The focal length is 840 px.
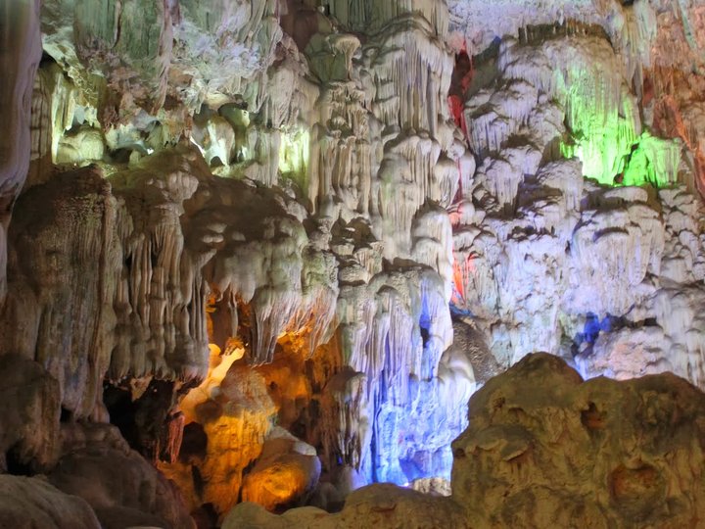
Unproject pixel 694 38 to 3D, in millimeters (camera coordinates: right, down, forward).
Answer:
(5897, -3889, 14516)

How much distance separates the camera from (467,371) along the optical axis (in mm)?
11547

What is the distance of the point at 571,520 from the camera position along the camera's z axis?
13.7 ft

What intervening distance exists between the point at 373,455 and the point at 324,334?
1881mm

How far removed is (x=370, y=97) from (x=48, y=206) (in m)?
5.94

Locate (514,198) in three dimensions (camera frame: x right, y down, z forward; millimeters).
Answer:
(2598, -1060, 13508)

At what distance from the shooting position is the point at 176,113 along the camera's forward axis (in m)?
9.15

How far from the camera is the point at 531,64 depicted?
46.0 ft

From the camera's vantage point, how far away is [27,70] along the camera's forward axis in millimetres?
5559

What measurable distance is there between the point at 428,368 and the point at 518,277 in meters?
2.73

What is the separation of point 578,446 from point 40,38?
4452 mm

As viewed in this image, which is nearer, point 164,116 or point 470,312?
point 164,116

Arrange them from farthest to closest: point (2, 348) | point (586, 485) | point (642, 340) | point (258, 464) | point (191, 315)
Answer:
point (642, 340), point (258, 464), point (191, 315), point (2, 348), point (586, 485)

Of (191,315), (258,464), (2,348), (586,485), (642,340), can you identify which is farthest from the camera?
(642,340)

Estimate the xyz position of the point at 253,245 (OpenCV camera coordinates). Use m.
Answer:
(-1.06, -0.20, 8.98)

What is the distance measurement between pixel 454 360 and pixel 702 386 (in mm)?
4318

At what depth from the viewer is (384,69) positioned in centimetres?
1202

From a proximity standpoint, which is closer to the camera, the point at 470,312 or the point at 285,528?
the point at 285,528

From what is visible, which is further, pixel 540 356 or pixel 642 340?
pixel 642 340

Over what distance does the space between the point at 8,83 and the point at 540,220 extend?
929 centimetres

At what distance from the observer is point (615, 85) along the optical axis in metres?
14.4

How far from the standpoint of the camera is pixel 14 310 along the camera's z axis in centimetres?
620

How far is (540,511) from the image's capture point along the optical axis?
13.9 feet
